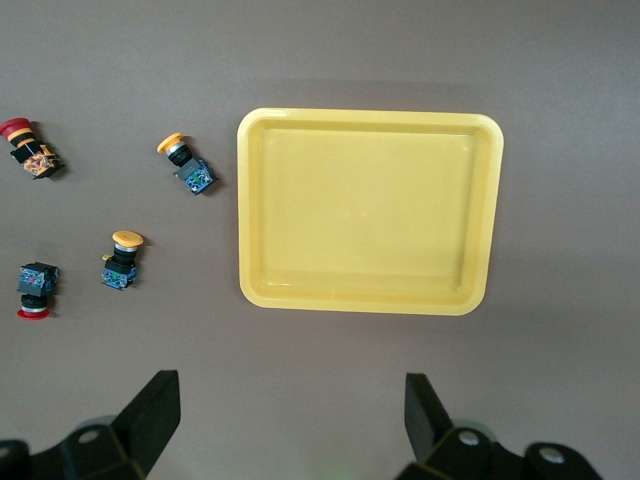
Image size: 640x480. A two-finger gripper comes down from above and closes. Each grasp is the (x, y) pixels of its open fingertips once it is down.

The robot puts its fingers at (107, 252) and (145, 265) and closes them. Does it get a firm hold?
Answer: Yes

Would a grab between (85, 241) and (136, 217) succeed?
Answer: No

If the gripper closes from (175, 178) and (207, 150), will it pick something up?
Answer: Yes

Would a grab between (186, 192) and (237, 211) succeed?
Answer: No

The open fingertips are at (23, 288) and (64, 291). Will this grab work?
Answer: Yes

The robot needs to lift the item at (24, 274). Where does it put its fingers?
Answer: [[16, 256], [71, 286]]

